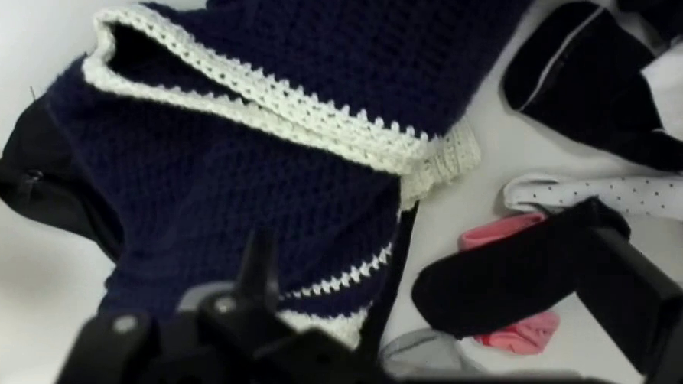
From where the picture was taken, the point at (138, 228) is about 307 millimetres away.
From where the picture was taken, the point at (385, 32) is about 259 millimetres away.
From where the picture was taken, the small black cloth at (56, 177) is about 375 millimetres away.
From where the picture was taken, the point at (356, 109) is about 265 millimetres away.
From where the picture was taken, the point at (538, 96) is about 394 millimetres away.
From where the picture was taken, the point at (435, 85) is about 262 millimetres away.
